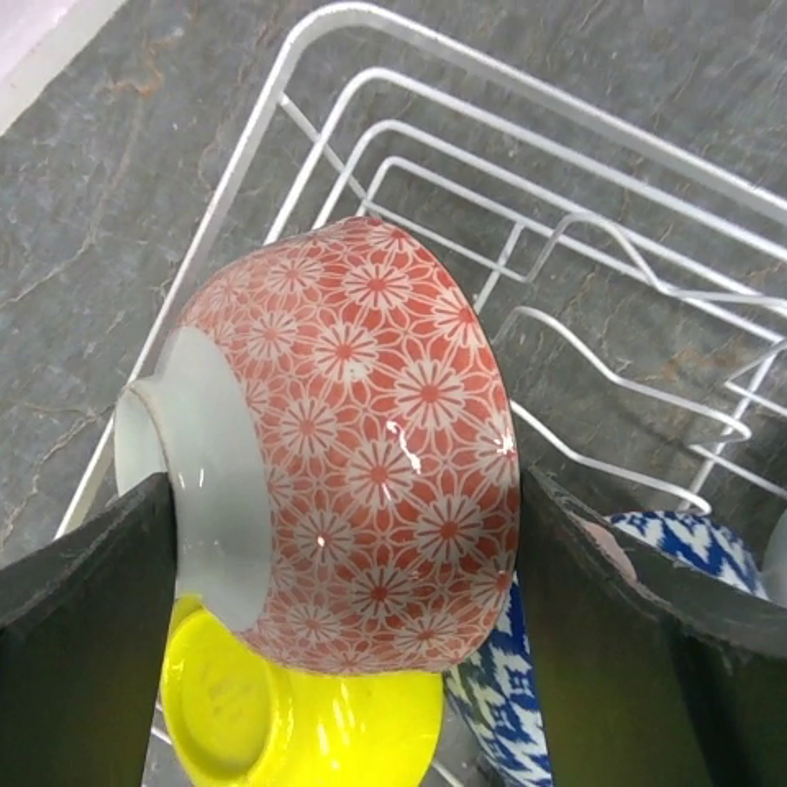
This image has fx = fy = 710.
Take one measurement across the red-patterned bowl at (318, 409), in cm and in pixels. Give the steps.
Real size ≈ 9.1 cm
Edges: (238, 263), (411, 668)
Size in the image = sqrt((411 - 238)^2 + (668 - 263)^2) = 440 px
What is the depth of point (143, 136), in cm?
33.6
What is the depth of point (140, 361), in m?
0.336
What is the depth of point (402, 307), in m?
0.135
